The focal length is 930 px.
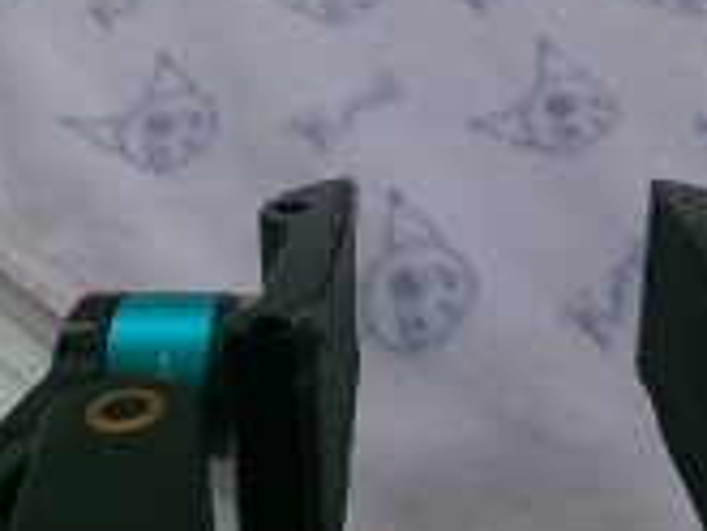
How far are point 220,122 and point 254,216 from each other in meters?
0.03

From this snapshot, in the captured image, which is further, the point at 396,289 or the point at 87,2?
the point at 87,2

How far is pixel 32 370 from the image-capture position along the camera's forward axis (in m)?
0.16

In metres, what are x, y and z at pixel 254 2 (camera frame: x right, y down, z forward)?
(-0.023, -0.061, 0.214)

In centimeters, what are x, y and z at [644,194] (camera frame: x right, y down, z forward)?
(5.8, -1.4, 18.1)

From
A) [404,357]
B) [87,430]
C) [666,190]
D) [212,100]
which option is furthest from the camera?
[212,100]

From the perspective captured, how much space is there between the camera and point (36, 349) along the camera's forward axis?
0.17 meters

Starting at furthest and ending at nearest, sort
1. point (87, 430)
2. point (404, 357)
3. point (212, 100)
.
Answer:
point (212, 100)
point (404, 357)
point (87, 430)

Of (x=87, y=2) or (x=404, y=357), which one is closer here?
(x=404, y=357)

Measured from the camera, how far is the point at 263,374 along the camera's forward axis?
76mm

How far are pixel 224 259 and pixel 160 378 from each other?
0.10 m

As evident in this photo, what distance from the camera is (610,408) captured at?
15.6 centimetres

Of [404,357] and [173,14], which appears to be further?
[173,14]

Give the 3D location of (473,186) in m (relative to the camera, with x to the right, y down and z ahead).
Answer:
(0.024, -0.016, 0.183)

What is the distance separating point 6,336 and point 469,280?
0.08 metres

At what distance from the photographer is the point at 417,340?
6.46 inches

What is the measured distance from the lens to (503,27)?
0.21 metres

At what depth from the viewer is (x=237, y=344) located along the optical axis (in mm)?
75

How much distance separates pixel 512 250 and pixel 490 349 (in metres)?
0.02

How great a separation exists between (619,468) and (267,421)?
0.298 ft

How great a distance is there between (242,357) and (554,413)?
0.09 meters

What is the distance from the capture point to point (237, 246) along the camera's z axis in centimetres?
17.6

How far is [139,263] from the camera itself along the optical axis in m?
0.17
